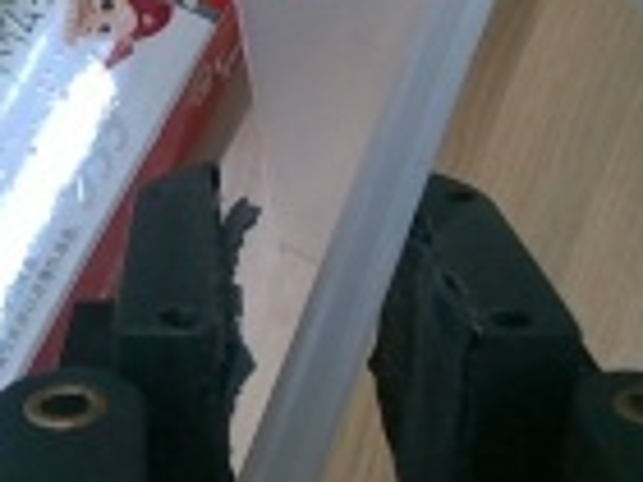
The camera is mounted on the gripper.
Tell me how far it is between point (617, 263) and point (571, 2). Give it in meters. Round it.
Roughly 0.05m
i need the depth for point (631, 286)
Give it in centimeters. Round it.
Roughly 18cm
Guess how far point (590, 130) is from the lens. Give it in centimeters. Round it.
Roughly 19cm
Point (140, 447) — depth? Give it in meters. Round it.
Roughly 0.07m
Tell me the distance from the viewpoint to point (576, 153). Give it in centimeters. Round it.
Roughly 19cm
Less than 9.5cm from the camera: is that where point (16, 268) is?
No
